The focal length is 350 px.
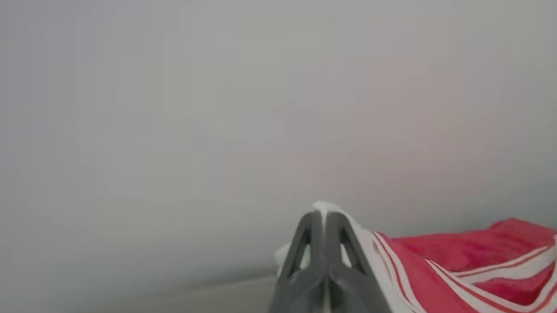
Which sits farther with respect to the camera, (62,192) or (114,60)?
(62,192)

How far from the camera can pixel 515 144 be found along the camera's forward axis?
0.373 metres

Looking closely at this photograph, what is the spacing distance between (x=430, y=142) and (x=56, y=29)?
0.354 metres

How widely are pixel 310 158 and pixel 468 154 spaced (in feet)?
0.620

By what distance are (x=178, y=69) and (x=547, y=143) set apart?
0.419m

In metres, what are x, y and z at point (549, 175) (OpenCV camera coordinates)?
(0.364, 0.024, 0.413)

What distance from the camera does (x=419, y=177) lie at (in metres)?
0.401

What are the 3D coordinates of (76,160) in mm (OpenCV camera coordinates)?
(-199, 4, 368)

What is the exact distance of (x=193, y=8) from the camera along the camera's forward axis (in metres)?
0.269

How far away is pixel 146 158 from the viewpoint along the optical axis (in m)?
0.368

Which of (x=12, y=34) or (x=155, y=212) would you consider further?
(x=155, y=212)

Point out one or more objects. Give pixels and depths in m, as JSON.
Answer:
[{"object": "plain pale wall", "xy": [159, 68], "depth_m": 0.301}]

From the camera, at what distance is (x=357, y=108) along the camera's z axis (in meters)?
0.330

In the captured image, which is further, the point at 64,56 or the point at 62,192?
the point at 62,192

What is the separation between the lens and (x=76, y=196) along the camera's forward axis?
15.87 inches

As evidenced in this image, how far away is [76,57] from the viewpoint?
0.295 m

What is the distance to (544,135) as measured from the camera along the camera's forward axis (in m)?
0.366

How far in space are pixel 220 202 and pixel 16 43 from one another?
232 mm
